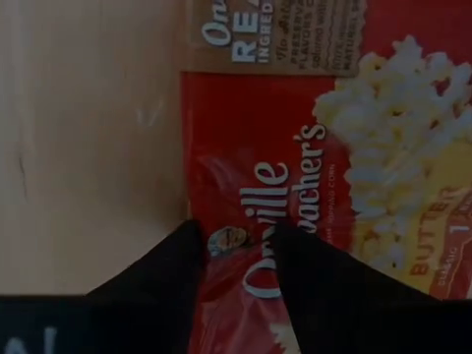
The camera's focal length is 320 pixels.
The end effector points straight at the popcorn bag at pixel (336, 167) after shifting 0.028 m to the right and 0.026 m up.
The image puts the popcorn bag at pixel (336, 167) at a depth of 0.095 m.
